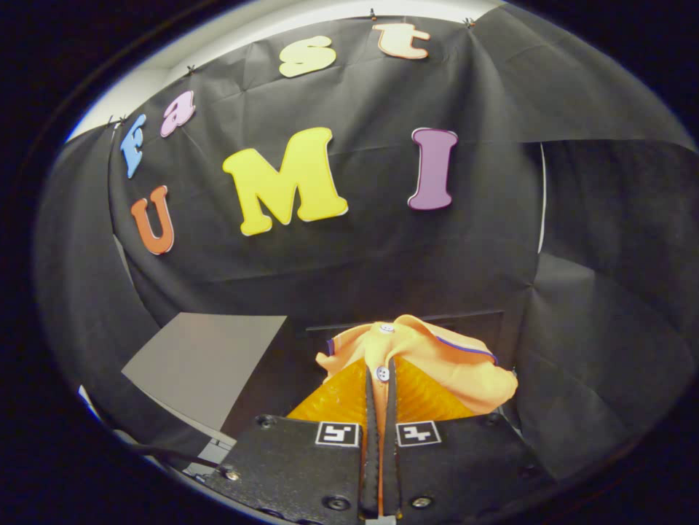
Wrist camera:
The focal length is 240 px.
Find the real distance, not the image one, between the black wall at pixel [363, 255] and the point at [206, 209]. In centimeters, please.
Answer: Around 57.9 centimeters
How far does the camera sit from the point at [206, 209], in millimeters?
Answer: Around 685 millimeters
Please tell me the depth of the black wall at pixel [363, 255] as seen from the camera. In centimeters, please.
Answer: Around 70.1 centimeters
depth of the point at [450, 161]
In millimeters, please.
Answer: Around 553 millimeters
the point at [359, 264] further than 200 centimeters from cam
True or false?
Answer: False
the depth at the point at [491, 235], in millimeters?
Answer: Around 617 millimeters
